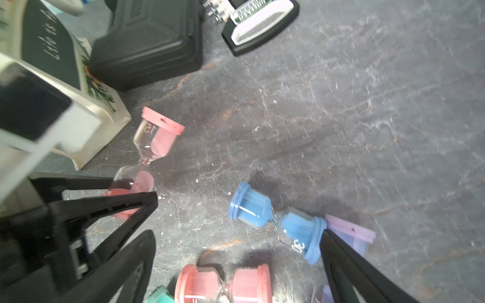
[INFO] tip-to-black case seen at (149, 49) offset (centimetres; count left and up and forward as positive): [14.1, 9.6, 23.4]
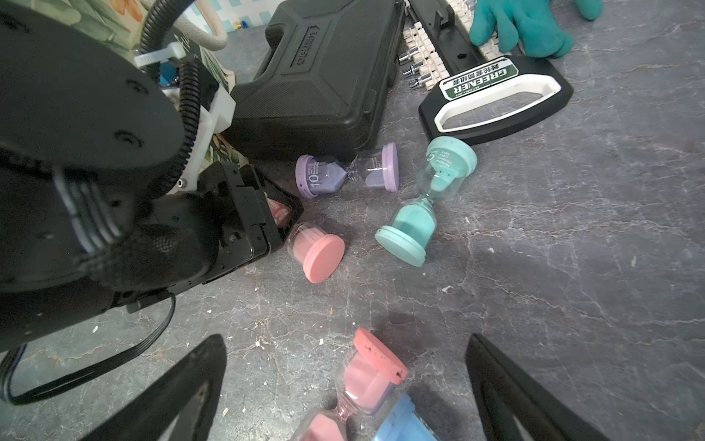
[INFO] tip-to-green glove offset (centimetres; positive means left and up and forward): [-18.5, 14.4, 26.0]
